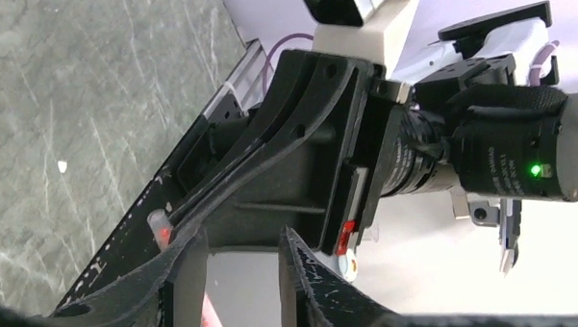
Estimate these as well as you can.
- Taking depth into account, what's the distance between pixel <454, 163> and pixel <205, 245>, in inches? Round it. Write numbers in words.
- seven inches
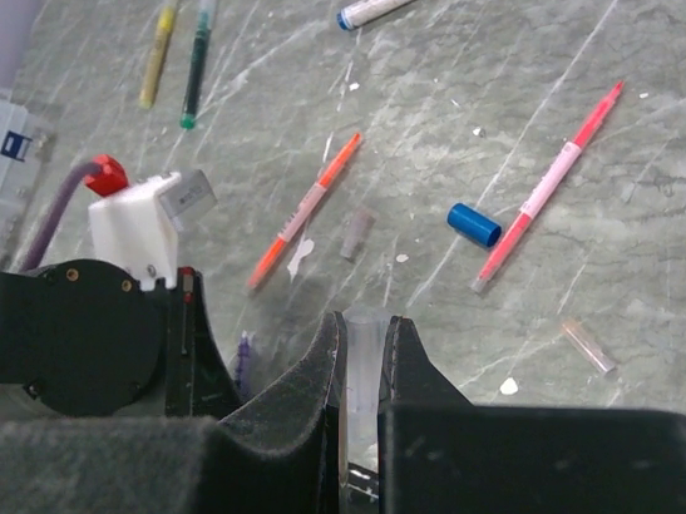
- Taking depth into account, what's the distance between pixel <290, 483> and pixel <6, 0>, in inches? Round it. Write numbers in words.
- thirty-three inches
